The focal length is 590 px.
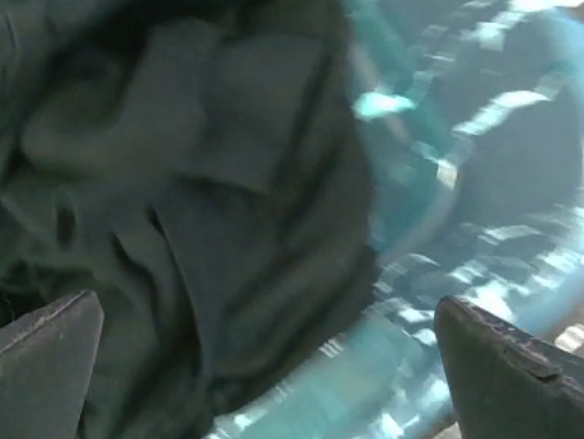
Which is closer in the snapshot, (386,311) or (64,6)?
(64,6)

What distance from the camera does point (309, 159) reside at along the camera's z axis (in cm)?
26.2

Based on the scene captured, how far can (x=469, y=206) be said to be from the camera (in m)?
0.32

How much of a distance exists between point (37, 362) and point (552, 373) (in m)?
0.09

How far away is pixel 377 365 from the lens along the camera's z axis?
0.26m

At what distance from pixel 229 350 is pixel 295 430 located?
0.05 metres

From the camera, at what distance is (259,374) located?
0.934ft

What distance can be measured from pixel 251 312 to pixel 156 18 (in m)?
0.14

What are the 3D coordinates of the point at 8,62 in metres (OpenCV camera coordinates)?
(-0.075, -0.042, 0.155)

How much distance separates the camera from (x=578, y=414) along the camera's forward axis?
0.08 m

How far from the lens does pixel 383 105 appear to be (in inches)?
12.07

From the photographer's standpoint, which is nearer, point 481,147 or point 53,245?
point 53,245

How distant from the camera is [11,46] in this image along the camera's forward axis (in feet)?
0.51

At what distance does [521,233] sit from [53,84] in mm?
251

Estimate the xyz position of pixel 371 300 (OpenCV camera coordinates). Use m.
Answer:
(0.039, 0.040, 0.289)

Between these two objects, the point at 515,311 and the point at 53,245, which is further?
the point at 515,311

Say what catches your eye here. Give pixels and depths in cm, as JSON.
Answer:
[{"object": "tub", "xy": [530, 126], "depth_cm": 32.2}]

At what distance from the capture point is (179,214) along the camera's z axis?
0.20m
